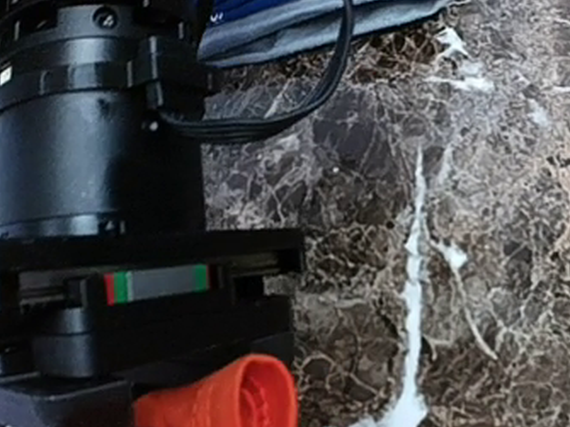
How much distance lies between the grey cloth at (375, 5) and the small green-and-red strip at (157, 283), point to point (centimeters)?
18.1 centimeters.
How far into the scene is the grey cloth at (375, 5), counting from the camera (centimeters)?
24.6 centimeters.
Give an estimate of the distance between the point at (302, 28) and the point at (159, 249). Give it in centimeters.
17.8 centimeters.
How far would I have to move to get from the point at (378, 24) to the point at (473, 254) in a straight line (centimeters)?
11.6 centimeters.
How far into the scene is the point at (159, 249), counting from the camera (centimeters)?
11.7 centimeters.
If I drew a straight line from the point at (184, 130) to the point at (381, 286), how long would it be (centimeters)?
9.3 centimeters.
From where this photo was taken, how far away is the point at (302, 28) (centimeters)?
26.4 centimeters.
From the camera's point of view, is the point at (378, 24) or the small green-and-red strip at (157, 283) farther away?
The point at (378, 24).
